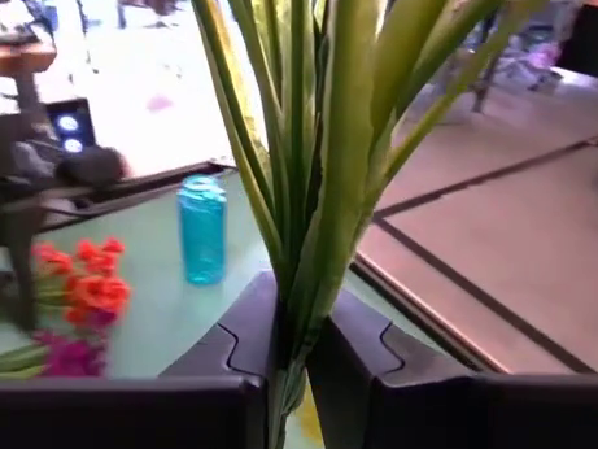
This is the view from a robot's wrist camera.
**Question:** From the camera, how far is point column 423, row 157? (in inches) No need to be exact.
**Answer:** The camera is 115 inches from point column 423, row 157.

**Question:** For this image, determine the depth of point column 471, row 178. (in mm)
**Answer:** Approximately 2751 millimeters.

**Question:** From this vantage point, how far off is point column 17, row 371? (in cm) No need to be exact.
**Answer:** The camera is 37 centimeters from point column 17, row 371.

